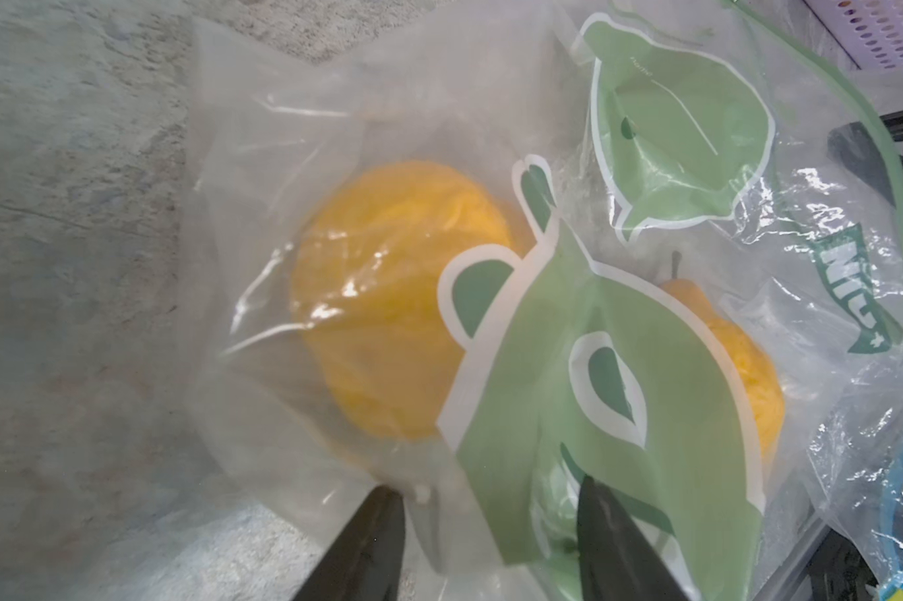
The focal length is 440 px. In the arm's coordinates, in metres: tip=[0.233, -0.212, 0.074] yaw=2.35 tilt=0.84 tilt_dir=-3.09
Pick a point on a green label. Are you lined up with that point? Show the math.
Green label: at (679, 116)
Where the gripper would land, going straight down: (494, 497)
Error right in the image ~ 0.106 m
Error up in the image ~ 0.110 m
Image right, in the arm's axes = (cos(yaw), sin(yaw)) = (cos(2.35), sin(2.35)) = (-0.703, 0.711)
Image up, in the arm's axes = (-sin(yaw), cos(yaw)) = (-0.711, -0.703)
Move = error right * image right + error up * image up = 0.106 * (-0.703, 0.711) + 0.110 * (-0.711, -0.703) = (-0.153, -0.002) m
New position = tip + move = (0.233, -0.212) + (-0.153, -0.002) = (0.080, -0.214) m
Distance to move = sqrt((-0.153)**2 + (-0.002)**2) = 0.153 m
Lined up (within 0.02 m)? 0.153 >= 0.02, so no
